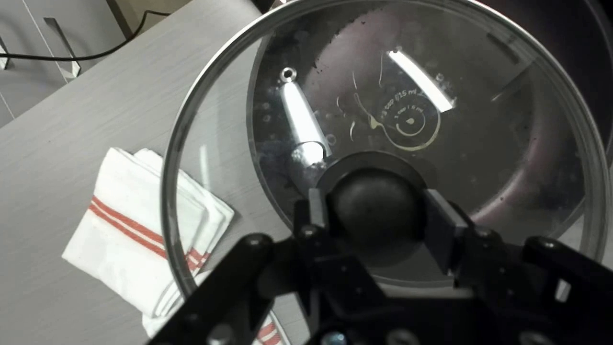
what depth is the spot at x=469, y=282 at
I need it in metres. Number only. 0.109
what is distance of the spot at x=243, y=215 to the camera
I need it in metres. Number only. 0.410
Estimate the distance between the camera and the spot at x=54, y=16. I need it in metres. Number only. 0.942
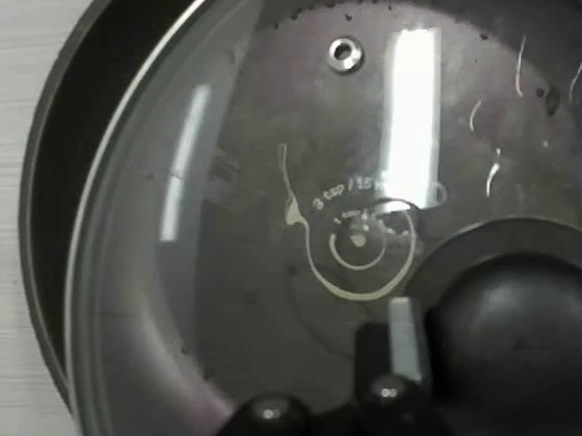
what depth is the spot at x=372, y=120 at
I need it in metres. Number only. 0.219
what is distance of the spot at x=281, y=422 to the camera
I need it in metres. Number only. 0.113
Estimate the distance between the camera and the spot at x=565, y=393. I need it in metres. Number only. 0.154
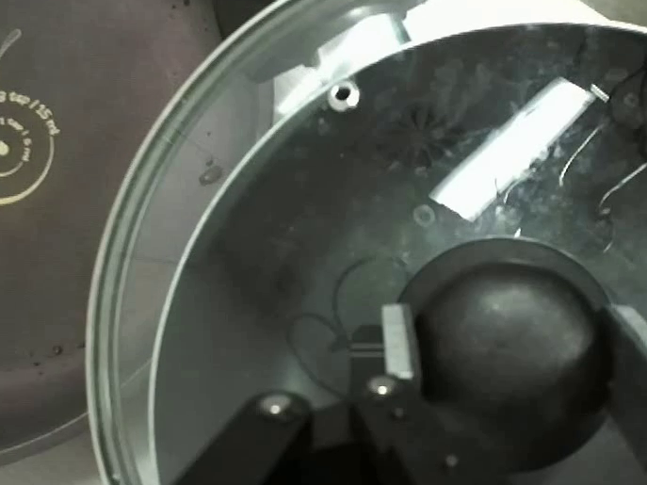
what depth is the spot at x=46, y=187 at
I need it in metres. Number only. 0.363
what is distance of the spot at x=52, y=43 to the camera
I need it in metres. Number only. 0.373
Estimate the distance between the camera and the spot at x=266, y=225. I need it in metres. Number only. 0.207
